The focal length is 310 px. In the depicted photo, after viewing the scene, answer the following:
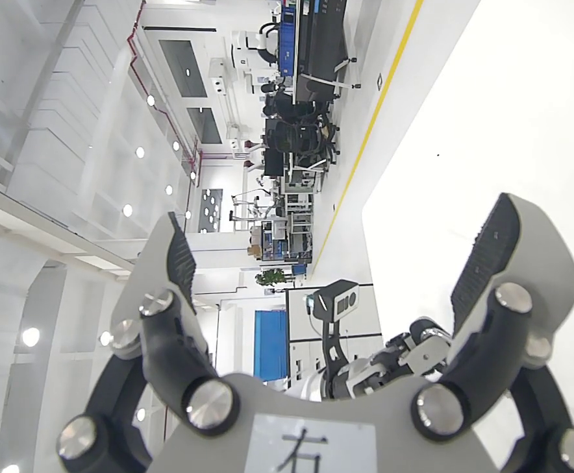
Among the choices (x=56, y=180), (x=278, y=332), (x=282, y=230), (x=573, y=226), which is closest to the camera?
(x=573, y=226)

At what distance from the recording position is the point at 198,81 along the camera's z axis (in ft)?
17.560

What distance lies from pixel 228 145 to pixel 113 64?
2515 millimetres

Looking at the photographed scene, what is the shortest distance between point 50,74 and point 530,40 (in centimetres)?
443.2

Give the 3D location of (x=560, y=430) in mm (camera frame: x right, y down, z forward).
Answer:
(57, 41, 62)

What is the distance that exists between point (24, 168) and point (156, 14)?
309.5 cm

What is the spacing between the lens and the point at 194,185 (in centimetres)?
620.4

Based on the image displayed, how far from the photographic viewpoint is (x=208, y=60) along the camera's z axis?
4954 millimetres

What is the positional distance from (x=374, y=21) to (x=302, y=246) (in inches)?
166.24

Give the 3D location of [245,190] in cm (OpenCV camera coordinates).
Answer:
(-76.9, -92.4, 609.7)

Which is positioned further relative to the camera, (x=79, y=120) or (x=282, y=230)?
(x=282, y=230)

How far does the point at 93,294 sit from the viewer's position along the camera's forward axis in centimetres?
427.5

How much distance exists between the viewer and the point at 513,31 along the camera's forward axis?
0.240m

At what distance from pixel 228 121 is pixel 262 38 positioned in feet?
7.659

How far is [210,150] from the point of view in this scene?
20.156ft

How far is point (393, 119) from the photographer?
89.12 inches

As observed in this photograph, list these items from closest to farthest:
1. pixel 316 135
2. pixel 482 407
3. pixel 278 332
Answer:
pixel 482 407, pixel 278 332, pixel 316 135

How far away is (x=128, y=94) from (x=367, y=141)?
3.823 metres

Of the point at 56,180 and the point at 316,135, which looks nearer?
the point at 56,180

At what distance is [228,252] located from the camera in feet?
19.098

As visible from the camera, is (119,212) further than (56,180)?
Yes

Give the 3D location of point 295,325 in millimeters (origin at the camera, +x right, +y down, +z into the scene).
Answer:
(80, 614, 2293)

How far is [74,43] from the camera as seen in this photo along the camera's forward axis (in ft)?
10.860
